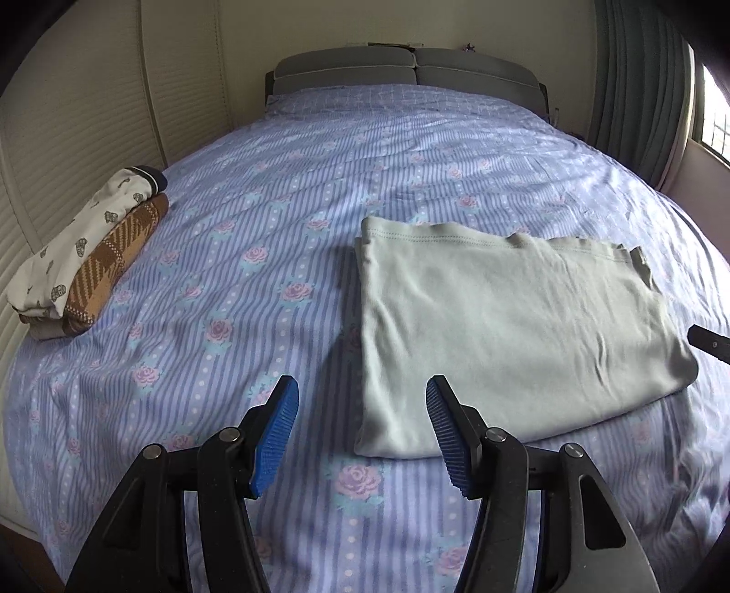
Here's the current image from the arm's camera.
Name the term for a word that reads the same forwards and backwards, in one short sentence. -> Such a word is called a palindrome.
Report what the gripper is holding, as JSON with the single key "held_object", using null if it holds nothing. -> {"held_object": null}
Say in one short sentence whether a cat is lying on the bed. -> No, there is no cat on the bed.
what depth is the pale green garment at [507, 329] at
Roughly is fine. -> 0.17m.
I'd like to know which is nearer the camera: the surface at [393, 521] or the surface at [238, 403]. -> The surface at [393, 521].
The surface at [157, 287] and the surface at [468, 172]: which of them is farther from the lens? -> The surface at [468, 172].
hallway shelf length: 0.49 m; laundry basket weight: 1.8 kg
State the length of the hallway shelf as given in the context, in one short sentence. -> The hallway shelf is 0.49 m long.
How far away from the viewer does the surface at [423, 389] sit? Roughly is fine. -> 0.15m.
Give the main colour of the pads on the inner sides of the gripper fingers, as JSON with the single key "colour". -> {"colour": "blue"}
